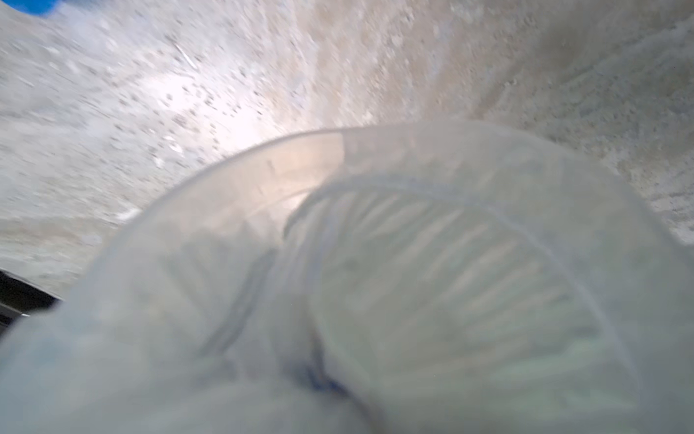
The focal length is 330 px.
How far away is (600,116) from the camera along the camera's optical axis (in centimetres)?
14.8

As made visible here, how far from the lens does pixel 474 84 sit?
149mm

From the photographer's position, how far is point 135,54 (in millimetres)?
164

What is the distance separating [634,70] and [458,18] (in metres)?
0.087

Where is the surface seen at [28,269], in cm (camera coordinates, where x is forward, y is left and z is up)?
(23.3, 19.1, -2.9)

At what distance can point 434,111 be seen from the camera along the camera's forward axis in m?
0.157

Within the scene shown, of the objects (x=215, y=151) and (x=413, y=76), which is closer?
(x=413, y=76)

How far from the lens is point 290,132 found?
17.2 centimetres

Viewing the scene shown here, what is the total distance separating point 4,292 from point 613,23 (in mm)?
368

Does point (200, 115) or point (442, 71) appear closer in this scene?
point (442, 71)

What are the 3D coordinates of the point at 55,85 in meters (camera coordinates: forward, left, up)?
(0.176, 0.134, 0.058)

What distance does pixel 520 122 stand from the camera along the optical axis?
154mm

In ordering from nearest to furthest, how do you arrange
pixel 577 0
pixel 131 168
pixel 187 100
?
pixel 577 0 < pixel 187 100 < pixel 131 168

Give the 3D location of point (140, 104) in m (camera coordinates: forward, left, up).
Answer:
(0.175, 0.098, 0.051)

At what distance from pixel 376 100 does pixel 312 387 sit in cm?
11.9

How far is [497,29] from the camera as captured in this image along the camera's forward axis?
0.452 feet

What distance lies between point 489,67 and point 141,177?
18.6cm

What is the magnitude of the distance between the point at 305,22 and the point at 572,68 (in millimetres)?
124

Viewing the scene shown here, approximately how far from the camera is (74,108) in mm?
180

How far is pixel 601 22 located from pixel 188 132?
201mm

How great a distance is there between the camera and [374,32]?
0.477 feet

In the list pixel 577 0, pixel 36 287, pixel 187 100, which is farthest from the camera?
pixel 36 287

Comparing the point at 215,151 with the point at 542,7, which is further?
the point at 215,151
